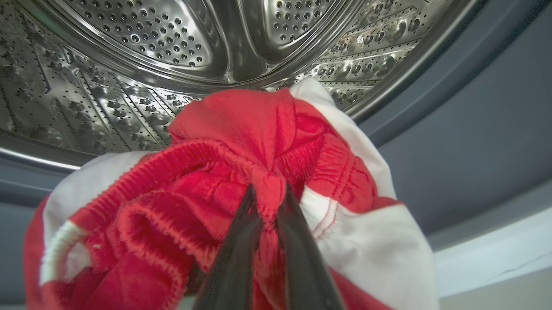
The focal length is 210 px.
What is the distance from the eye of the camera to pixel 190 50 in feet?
1.177

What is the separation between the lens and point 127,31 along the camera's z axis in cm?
31.9

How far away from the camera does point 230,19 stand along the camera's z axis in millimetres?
329

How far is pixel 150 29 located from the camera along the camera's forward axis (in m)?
0.324

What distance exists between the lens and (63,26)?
28.7 cm

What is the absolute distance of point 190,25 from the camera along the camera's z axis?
33.0 cm

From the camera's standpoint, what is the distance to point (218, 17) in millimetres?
326

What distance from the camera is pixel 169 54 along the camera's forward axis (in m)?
0.354

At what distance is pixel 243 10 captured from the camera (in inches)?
12.55
